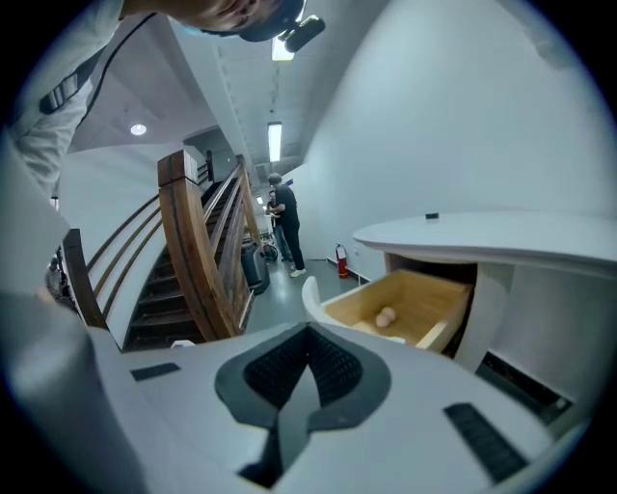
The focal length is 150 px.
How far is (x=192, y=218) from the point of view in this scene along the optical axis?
556mm

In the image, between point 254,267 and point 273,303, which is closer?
point 273,303

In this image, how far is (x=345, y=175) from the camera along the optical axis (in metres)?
1.465

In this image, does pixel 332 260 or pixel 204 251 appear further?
pixel 332 260

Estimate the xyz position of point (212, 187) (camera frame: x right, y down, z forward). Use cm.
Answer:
(-273.2, -170.3, 344.4)

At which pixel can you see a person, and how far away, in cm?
[284, 227], 228.3 cm

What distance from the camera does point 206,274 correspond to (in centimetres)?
60.2

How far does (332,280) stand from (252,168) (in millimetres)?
2974

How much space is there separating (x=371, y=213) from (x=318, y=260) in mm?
1948

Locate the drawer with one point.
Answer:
(415, 304)

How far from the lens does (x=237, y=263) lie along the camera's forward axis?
60.92 inches

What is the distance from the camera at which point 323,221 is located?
250.9cm

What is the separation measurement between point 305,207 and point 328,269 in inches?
55.50

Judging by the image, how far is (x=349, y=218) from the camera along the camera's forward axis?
64.02 inches

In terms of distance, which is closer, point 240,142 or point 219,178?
point 240,142

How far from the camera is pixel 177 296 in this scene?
0.981 m

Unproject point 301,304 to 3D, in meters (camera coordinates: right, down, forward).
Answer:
(-0.101, 0.623, 1.557)

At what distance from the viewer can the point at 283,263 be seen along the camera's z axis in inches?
128.52

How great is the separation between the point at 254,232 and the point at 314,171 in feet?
4.938
